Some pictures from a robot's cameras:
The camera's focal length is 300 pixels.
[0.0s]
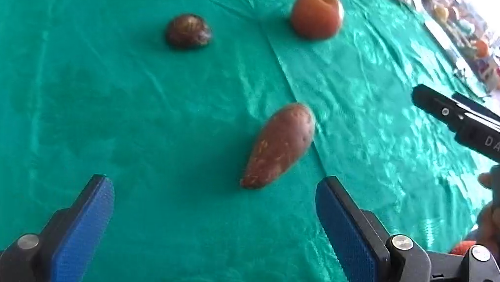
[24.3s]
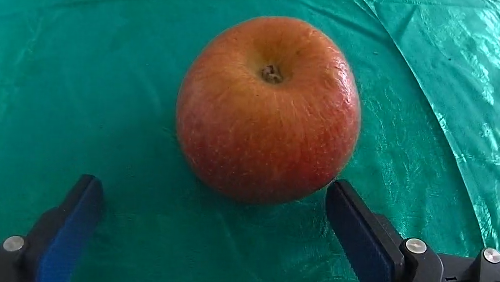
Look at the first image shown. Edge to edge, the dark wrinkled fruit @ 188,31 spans 2 inches.
